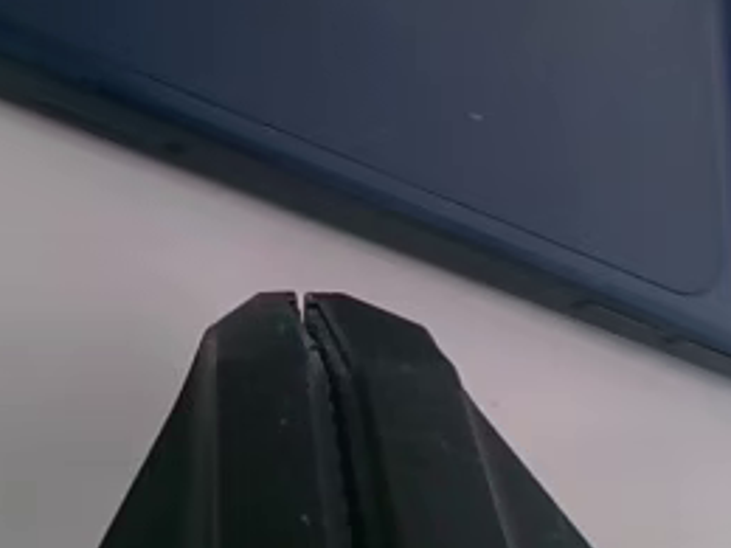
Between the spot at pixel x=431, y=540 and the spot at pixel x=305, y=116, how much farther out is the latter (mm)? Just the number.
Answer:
68
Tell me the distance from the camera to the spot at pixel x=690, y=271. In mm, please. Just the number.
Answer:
164
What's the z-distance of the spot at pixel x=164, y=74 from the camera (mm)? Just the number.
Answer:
123
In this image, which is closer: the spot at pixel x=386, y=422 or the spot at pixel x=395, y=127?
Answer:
spot at pixel x=386, y=422
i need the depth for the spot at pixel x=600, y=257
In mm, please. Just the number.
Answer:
154
